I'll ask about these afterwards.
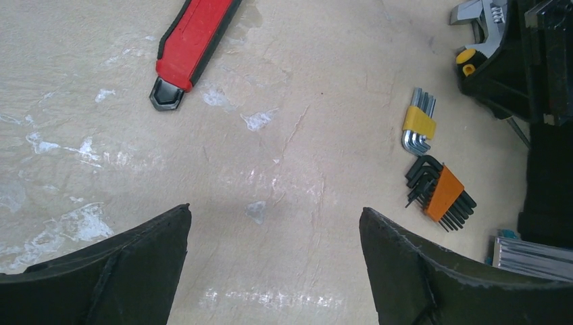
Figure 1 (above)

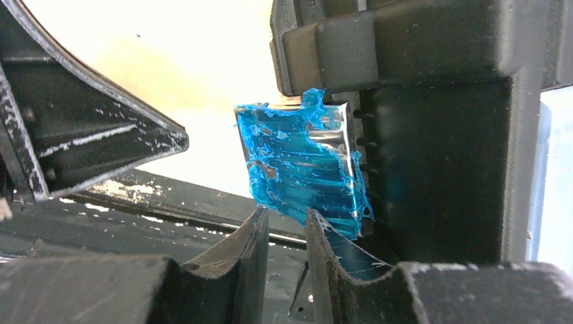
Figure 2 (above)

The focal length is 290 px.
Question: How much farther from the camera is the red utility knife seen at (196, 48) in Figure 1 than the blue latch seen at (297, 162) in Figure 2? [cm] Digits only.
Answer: 5.2

